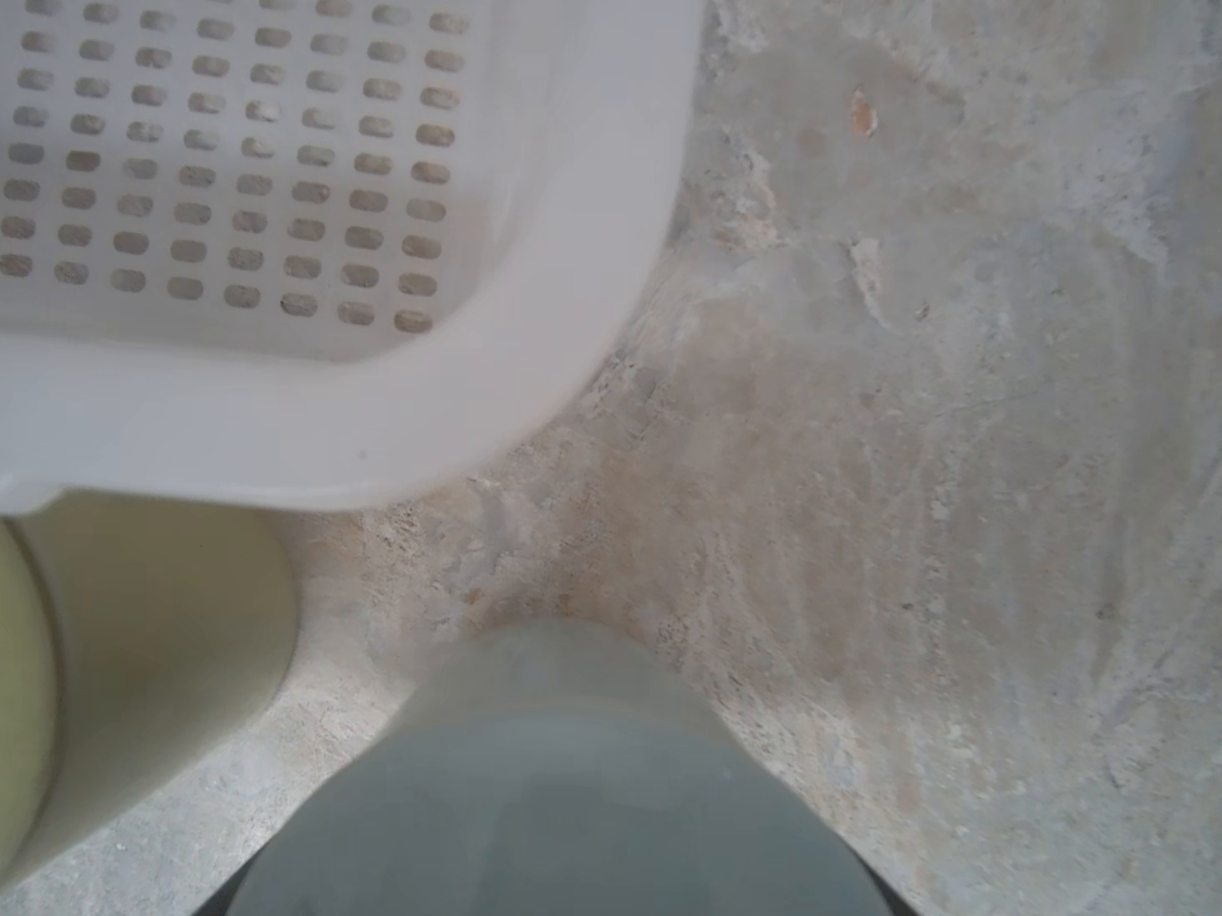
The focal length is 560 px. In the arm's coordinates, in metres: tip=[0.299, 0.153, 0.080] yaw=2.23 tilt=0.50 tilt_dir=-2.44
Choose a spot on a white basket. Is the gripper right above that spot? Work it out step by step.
White basket: pixel (248, 252)
Going straight down, the gripper lands at: (559, 726)
Gap right in the picture ≈ -0.090 m
Gap up in the picture ≈ 0.125 m
Picture right, in the arm's axes = (cos(yaw), sin(yaw)) = (cos(2.23), sin(2.23)) = (-0.612, 0.790)
Picture up, in the arm's axes = (-sin(yaw), cos(yaw)) = (-0.790, -0.612)
Move = gap right × picture right + gap up × picture up = -0.090 × (-0.612, 0.790) + 0.125 × (-0.790, -0.612) = (-0.044, -0.148) m
Target = tip + move = (0.299, 0.153) + (-0.044, -0.148) = (0.255, 0.005) m
Length of the move = √((-0.044)² + (-0.148)²) = 0.154 m
Lined up (within 0.02 m)? 0.154 ≥ 0.02, so no
